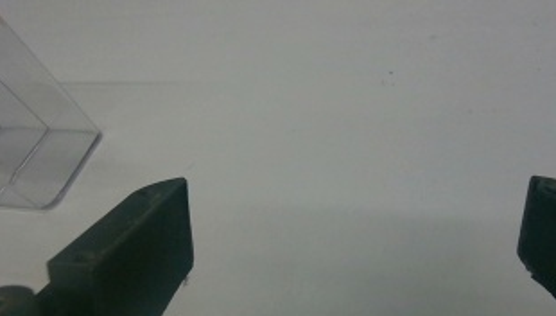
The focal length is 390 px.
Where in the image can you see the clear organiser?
(2, 126)

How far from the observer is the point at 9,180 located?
0.207 metres

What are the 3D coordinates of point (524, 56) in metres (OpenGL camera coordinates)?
(0.141, 0.058, -0.211)

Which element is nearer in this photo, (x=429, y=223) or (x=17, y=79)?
(x=429, y=223)

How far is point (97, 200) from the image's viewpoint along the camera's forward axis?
0.222 meters

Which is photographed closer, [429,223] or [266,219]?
[429,223]

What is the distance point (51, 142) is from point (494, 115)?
237 millimetres

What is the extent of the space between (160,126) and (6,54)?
0.264 ft

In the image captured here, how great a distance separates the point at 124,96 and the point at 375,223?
19.5 centimetres

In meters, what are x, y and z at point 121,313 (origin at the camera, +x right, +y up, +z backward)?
(-0.027, -0.027, -0.071)

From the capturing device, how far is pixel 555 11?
22.8 centimetres

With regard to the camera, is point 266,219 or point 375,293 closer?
point 375,293

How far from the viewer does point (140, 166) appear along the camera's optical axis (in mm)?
231

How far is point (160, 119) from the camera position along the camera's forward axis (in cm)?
25.3

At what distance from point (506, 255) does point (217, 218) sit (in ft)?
0.428

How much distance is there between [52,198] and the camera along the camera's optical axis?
23.0 cm

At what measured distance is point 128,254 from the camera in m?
0.072

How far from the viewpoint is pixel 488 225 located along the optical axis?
0.156 m
